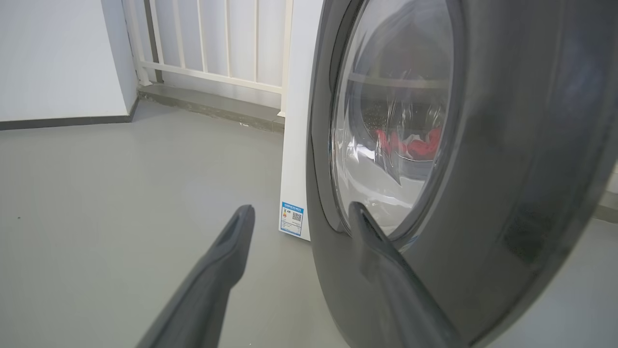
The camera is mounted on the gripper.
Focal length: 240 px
Operator: What's the distance from my viewpoint to the spot at pixel 135,234, in centimeters? A rough figure will do. Say it as you would aloud.
Robot: sixty-three centimetres
Operator: which one is more distant the spot at pixel 180,138 or the spot at pixel 105,303
Robot: the spot at pixel 180,138
Operator: distance from camera to the spot at pixel 188,96, in centimeters? A rough figure will do. Say it as you would aloud.
Robot: one hundred forty-one centimetres
Operator: how far the spot at pixel 117,237 from the spot at pixel 289,152
(Unit: centimeters) A rough figure will do. Say it as you would aloud.
Robot: fifty-two centimetres
Operator: How far is the spot at pixel 197,44 from me, looking through this camera, in centimeters? A rough figure will do. Say it as you would aloud.
Robot: one hundred twenty-four centimetres
Operator: Less than 110 centimetres between the lens and the spot at pixel 289,152?
Robot: yes
